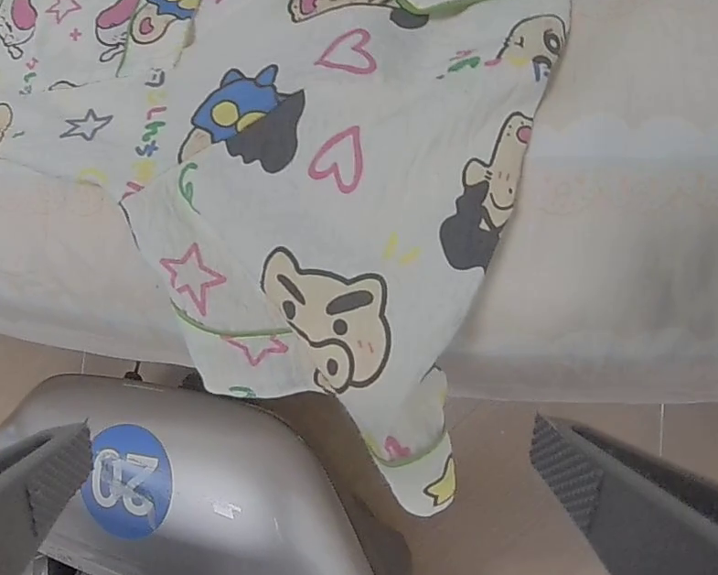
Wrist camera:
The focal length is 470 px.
Does the point at x=578, y=2 lie beyond 0.4 meters of the camera? Return a boolean.
false

Does the point at x=380, y=139 lie beyond 0.085 meters of the camera? Return a boolean.
true

Does the point at x=697, y=377 lie beyond 0.42 meters of the camera? Return a boolean.
false

Does the point at x=432, y=278 lie beyond 0.2 meters of the camera? Return a boolean.
false

Does the point at x=423, y=448 lie beyond 0.07 meters of the camera? Return a boolean.
true

Does the point at x=342, y=536 lie beyond 0.2 meters of the camera? Return a boolean.
true

